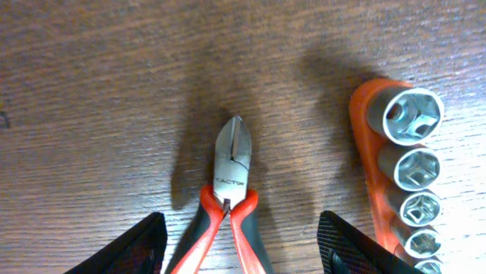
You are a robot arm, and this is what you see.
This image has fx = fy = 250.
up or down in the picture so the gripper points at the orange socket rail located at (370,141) up
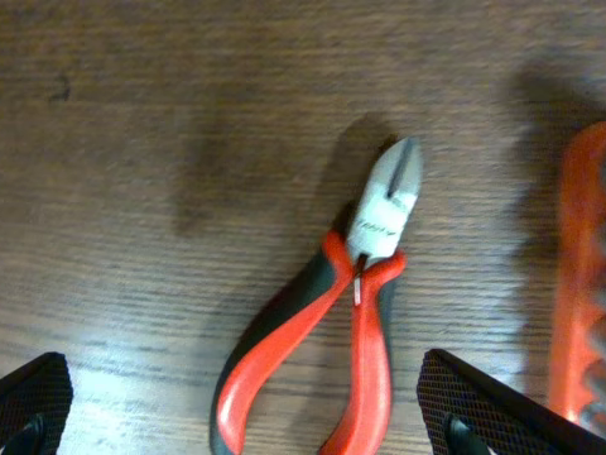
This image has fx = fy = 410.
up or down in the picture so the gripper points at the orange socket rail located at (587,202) up
